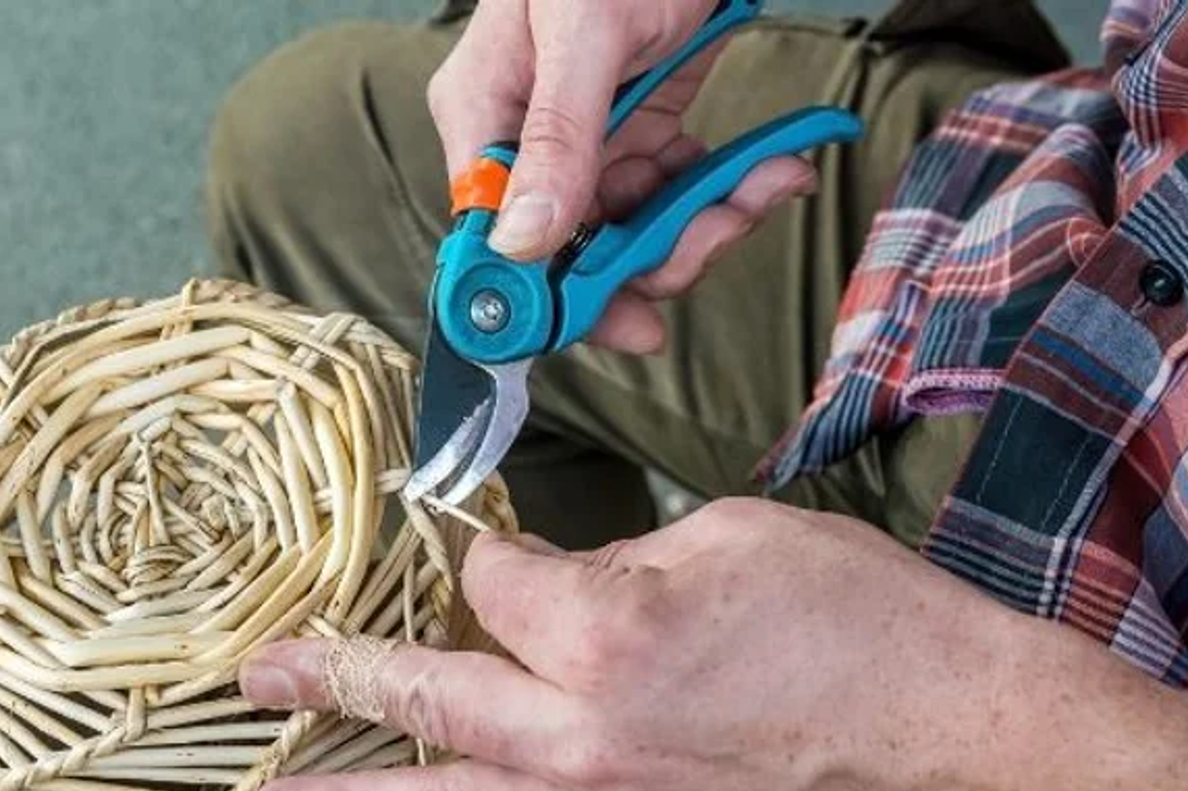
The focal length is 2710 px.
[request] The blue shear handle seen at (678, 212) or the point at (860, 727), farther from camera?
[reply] The blue shear handle seen at (678, 212)
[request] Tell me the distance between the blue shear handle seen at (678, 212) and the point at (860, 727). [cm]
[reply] 17 centimetres
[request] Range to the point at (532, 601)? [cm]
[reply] 62 centimetres
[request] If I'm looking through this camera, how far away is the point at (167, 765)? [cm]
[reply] 64 centimetres
